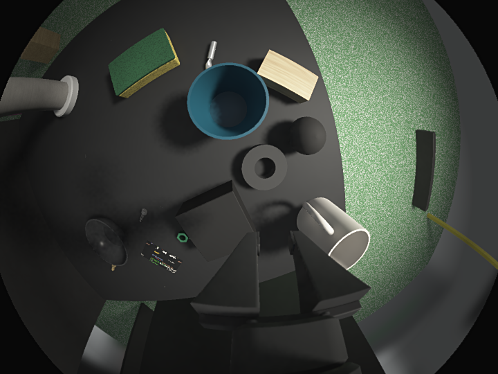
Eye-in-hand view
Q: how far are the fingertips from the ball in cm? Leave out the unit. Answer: 13.9
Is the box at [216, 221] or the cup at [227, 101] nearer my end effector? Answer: box
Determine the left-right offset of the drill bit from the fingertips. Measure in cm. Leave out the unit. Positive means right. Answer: -7.7
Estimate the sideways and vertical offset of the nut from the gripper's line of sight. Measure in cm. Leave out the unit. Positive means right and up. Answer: [-14.6, -12.1]
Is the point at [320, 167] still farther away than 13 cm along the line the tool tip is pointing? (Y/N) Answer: Y
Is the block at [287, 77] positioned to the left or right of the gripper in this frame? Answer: right
